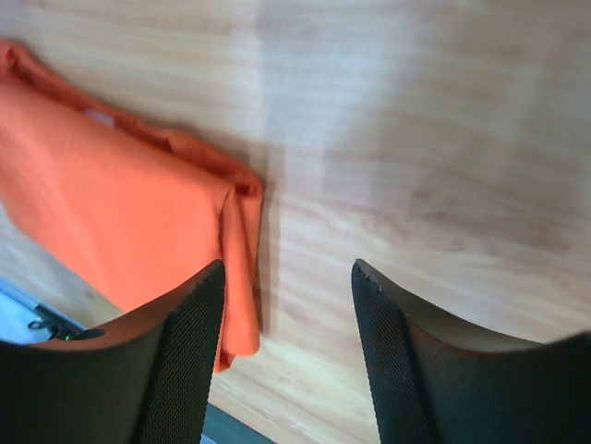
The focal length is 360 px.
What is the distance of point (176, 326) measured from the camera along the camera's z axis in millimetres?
87

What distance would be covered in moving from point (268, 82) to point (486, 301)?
0.140m

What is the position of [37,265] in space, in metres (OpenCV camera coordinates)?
(-0.353, 0.063, 0.491)

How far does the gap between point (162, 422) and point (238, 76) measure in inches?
5.45

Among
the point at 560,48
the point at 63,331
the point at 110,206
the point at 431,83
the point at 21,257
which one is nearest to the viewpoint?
the point at 560,48

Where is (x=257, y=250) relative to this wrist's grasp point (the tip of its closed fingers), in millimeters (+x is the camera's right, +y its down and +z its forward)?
(-20, -2, 75)

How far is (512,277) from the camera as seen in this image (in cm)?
15.1

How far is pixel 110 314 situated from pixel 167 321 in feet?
1.404

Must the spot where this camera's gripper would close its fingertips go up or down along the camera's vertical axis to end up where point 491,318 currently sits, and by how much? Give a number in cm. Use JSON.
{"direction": "down", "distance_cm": 2.6}

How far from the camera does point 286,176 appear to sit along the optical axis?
0.596 feet

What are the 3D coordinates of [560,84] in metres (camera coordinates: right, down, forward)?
(0.083, -0.042, 0.108)

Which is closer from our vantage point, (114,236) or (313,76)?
(313,76)

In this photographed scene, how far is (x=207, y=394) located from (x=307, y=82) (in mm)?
124

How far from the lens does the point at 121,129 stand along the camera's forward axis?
0.201 metres

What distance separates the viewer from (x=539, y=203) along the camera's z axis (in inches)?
5.09

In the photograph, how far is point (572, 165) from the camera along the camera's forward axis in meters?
0.118

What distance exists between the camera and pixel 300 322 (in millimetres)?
249

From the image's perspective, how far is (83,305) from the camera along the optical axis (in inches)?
19.17

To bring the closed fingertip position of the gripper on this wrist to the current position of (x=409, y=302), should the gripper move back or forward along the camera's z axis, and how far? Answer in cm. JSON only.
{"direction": "back", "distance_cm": 5.1}

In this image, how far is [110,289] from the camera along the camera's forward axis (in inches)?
12.04

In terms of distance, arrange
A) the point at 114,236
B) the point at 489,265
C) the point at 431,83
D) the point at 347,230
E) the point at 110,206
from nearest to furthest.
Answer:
the point at 431,83 < the point at 489,265 < the point at 347,230 < the point at 110,206 < the point at 114,236

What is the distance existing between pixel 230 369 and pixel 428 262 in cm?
26.5

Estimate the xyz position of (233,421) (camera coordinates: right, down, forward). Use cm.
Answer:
(-7.3, 25.3, 44.6)

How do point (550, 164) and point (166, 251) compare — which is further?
point (166, 251)

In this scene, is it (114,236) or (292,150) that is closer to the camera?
(292,150)

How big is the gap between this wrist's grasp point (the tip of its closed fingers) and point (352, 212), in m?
0.046

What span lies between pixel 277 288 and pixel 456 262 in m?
0.119
